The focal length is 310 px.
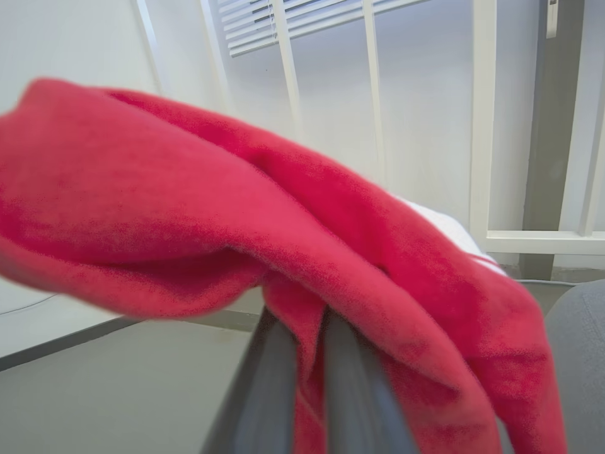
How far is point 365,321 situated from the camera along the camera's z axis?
0.231ft

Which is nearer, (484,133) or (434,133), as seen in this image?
(484,133)

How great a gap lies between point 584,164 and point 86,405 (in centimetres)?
134.9

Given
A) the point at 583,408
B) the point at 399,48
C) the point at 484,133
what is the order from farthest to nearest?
the point at 399,48 → the point at 484,133 → the point at 583,408

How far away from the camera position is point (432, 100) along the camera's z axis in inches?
31.94

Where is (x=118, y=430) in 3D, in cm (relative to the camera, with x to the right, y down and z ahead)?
(-41.6, 46.3, 67.8)

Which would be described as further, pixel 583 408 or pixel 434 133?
pixel 434 133

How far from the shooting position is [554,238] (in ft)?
2.081

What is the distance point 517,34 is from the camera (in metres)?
0.687

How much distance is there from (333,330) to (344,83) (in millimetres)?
928

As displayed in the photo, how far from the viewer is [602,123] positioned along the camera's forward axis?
1.722 ft

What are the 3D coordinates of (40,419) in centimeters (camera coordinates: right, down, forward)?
(-65.3, 47.9, 72.9)

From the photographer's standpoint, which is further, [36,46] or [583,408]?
[36,46]

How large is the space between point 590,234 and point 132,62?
1195mm

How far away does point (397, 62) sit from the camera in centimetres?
80.7

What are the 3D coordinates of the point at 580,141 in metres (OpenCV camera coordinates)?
(0.638, -0.196, 0.685)

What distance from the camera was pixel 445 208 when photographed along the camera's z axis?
887mm

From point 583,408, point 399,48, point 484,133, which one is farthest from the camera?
point 399,48

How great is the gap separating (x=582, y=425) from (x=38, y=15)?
4.108 ft

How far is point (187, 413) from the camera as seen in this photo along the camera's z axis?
692mm

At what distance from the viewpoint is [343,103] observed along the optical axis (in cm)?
90.7

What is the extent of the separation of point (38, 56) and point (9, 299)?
2.169ft

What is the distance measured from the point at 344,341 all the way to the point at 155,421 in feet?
2.699
